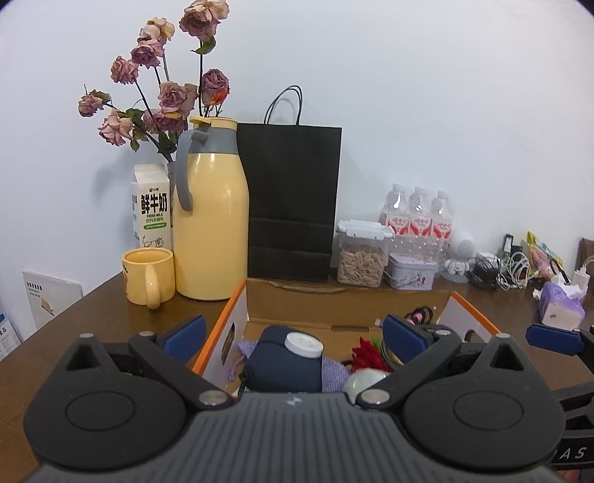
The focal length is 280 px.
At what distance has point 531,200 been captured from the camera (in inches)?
25.29

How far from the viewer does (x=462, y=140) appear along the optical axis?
61.6 centimetres

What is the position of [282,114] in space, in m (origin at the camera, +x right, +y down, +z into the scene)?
(-0.030, -0.323, 0.616)

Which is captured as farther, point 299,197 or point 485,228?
point 485,228

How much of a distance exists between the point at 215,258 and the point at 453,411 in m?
0.437

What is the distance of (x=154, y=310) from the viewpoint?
40.6 centimetres

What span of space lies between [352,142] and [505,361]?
2.098ft

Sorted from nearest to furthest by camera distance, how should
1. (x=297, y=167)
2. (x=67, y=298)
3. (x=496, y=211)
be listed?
(x=297, y=167) → (x=496, y=211) → (x=67, y=298)

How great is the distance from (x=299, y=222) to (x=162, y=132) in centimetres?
36.6

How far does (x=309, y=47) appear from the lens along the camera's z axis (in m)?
0.567

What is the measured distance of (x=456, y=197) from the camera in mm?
658

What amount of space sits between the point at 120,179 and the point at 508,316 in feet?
3.396

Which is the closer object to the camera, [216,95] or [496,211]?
[216,95]

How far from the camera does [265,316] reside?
0.406 metres

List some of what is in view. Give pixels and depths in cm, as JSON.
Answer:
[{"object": "white round cap", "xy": [303, 344], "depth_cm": 27.3}, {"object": "navy pouch", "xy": [281, 368], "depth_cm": 23.6}, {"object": "open cardboard box", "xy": [345, 299], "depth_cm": 39.4}, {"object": "yellow thermos jug", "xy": [212, 215], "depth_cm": 43.2}]

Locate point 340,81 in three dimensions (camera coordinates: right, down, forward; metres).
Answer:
(0.111, -0.414, 0.592)

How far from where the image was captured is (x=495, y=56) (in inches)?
20.71

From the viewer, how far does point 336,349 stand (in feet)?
1.176
